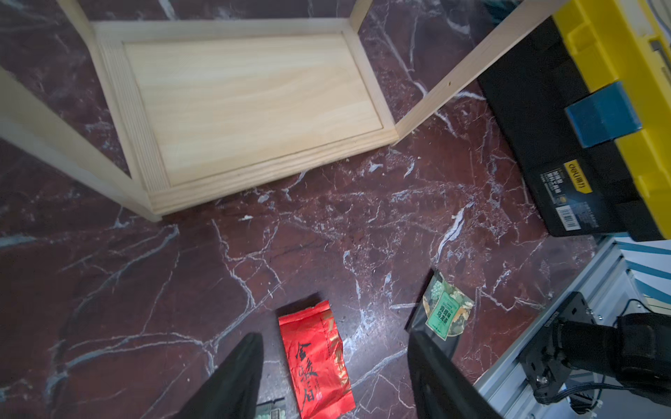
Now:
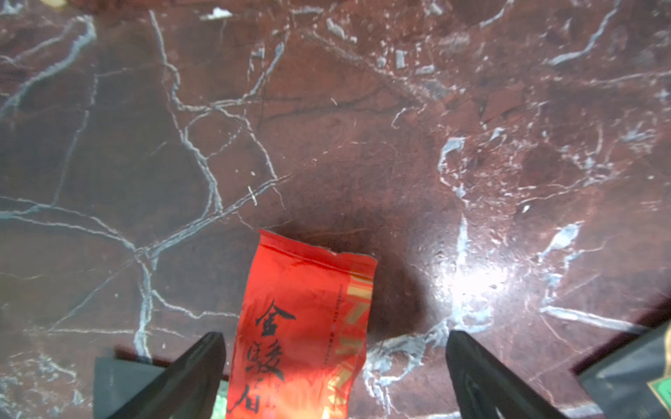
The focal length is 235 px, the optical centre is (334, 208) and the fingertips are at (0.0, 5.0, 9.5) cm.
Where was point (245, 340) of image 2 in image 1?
[294, 367]
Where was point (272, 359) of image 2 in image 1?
[309, 368]
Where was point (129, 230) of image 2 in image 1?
[198, 333]
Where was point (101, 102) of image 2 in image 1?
[180, 265]
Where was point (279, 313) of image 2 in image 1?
[304, 346]
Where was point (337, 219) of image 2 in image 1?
[310, 293]
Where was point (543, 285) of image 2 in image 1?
[387, 298]
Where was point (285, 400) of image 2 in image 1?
[323, 385]
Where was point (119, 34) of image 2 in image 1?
[193, 231]
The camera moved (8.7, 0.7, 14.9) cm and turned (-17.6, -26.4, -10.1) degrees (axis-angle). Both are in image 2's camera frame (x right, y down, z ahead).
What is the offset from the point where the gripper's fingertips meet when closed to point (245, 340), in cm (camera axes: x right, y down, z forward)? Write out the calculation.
In image 1: (294, 367)
Lens distortion: small
Corrected for the turn = (294, 367) rotated by (17.6, 26.4, 10.1) degrees = (384, 279)
Shift in x = 384 - 245 = 139 px
Pixels from centre = 384 - 334 = 50 px
Depth = (focal length × move right - pixels from centre × move ahead) / shift = (235 × 8.7 - 50 × 14.9) / 139 = (2044.5 - 745) / 139 = 1299.5 / 139 = 9.3 cm
Right of the camera ≈ -3.5 cm
Down from the camera ≈ 4.9 cm
From the fingertips = (right, down, depth) - fingertips = (-3.5, 4.9, 9.3) - (0.0, 5.0, 9.5) = (-3.5, -0.1, -0.2) cm
Between the fingers? maybe
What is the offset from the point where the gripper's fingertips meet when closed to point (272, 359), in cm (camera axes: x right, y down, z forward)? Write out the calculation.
In image 1: (309, 368)
Lens distortion: small
Corrected for the turn = (309, 368) rotated by (17.6, 26.4, 10.1) degrees = (397, 284)
Shift in x = 397 - 272 = 125 px
Pixels from centre = 397 - 334 = 63 px
Depth = (focal length × move right - pixels from centre × move ahead) / shift = (235 × 8.7 - 63 × 14.9) / 125 = (2044.5 - 938.7) / 125 = 1105.8 / 125 = 8.8 cm
Right of the camera ≈ -2.4 cm
Down from the camera ≈ 5.3 cm
From the fingertips = (right, down, depth) - fingertips = (-2.4, 5.3, 8.8) - (0.0, 5.0, 9.5) = (-2.4, 0.3, -0.7) cm
Between the fingers? maybe
